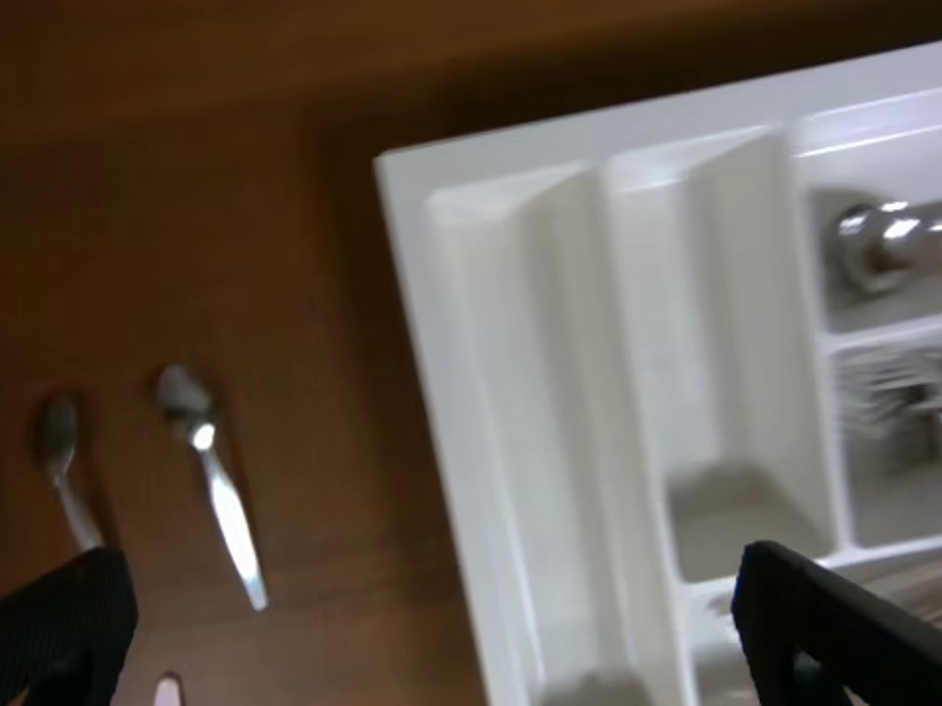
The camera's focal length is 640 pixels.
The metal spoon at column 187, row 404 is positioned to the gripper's left.
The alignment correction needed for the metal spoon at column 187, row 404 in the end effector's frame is 0.130 metres to the left and 0.096 metres down.
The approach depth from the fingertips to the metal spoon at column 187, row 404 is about 0.213 metres.
